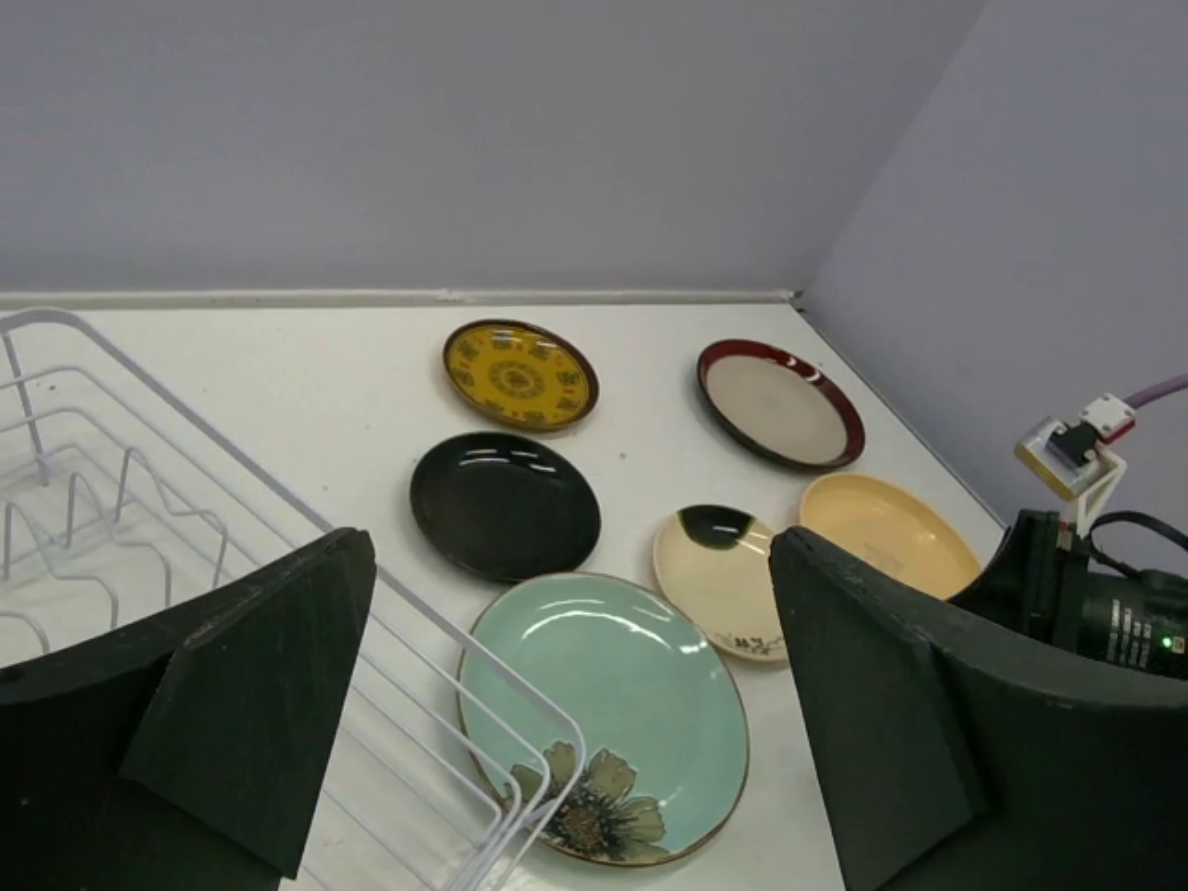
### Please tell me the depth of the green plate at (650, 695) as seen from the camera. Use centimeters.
about 50.1cm

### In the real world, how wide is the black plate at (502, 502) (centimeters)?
about 14.7cm

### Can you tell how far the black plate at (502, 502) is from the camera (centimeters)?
about 57.3cm

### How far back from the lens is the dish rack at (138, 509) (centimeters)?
about 46.9cm

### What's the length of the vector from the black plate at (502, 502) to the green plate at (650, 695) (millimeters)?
about 185mm

